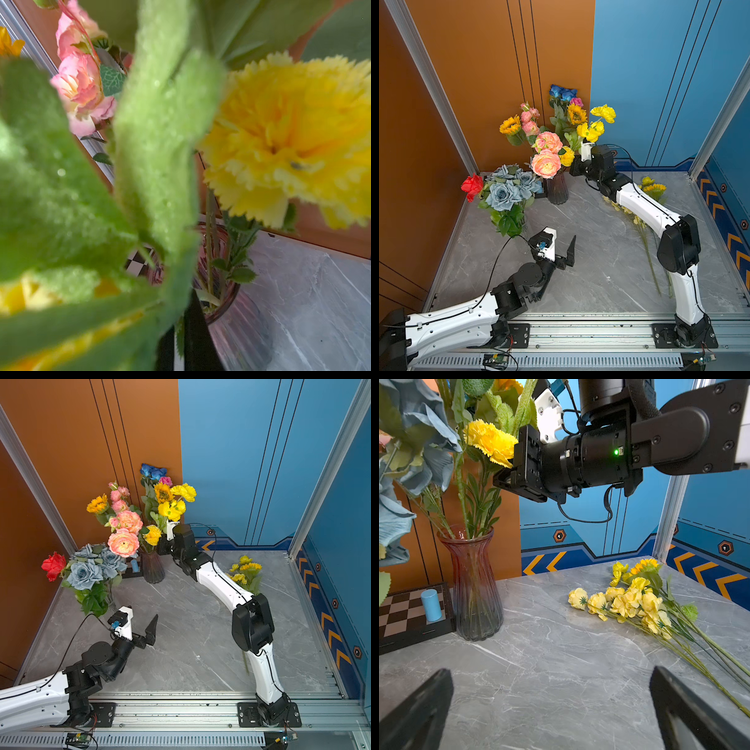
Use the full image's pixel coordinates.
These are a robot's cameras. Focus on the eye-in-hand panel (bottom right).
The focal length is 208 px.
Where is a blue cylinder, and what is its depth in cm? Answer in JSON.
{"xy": [431, 604], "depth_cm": 42.2}
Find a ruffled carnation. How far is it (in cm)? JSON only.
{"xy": [492, 441], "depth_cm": 24.8}
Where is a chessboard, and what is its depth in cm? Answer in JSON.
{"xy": [391, 616], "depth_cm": 44.2}
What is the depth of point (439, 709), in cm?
8.4
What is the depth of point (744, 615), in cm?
54.0
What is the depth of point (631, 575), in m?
0.596
